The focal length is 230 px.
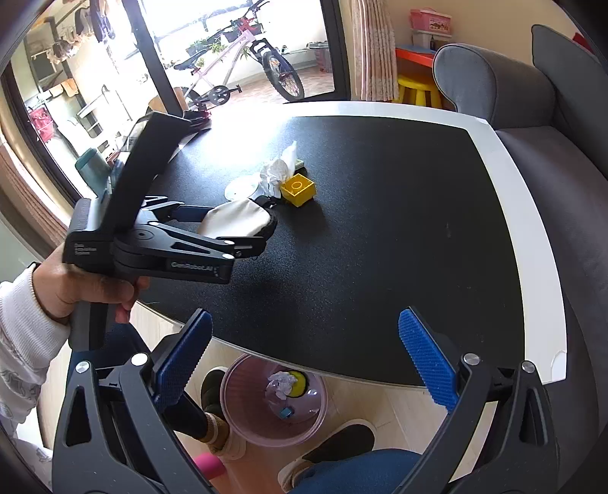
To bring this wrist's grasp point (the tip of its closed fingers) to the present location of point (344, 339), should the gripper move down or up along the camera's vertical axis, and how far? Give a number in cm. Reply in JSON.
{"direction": "down", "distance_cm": 4.3}

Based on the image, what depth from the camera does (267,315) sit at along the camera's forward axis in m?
0.212

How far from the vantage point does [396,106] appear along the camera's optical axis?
1.388 ft

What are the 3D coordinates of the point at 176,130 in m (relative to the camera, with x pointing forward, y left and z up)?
(0.114, 0.077, 0.070)

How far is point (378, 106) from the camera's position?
432mm

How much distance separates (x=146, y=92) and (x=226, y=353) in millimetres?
3103

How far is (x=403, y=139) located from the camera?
34.1cm

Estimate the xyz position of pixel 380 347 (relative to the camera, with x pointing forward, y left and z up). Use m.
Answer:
(0.176, -0.064, -0.085)

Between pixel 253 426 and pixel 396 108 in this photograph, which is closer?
pixel 253 426

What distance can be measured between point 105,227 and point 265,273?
0.164 metres

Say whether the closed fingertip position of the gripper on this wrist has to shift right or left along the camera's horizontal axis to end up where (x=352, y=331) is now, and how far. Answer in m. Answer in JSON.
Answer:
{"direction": "right", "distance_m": 0.041}

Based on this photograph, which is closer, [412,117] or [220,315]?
[220,315]

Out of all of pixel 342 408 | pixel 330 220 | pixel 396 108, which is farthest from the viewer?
pixel 342 408

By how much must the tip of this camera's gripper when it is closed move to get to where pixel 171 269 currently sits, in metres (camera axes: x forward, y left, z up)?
(0.001, 0.085, 0.022)

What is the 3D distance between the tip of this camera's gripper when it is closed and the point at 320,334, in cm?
7.7

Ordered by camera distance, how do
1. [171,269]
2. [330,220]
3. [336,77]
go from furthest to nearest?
[336,77] → [330,220] → [171,269]

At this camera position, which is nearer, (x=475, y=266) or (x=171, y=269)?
(x=171, y=269)

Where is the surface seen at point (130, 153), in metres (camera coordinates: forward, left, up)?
(0.099, 0.100, 0.054)

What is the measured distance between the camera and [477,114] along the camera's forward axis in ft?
1.287

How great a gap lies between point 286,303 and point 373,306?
0.081 meters

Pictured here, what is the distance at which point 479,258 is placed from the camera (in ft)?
0.653

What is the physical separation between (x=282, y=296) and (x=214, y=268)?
0.091 metres

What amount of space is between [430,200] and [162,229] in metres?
0.285

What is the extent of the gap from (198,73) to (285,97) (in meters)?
0.662

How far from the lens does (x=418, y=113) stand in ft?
1.301

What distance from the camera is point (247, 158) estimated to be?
1.259ft

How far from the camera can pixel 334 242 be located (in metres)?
0.247
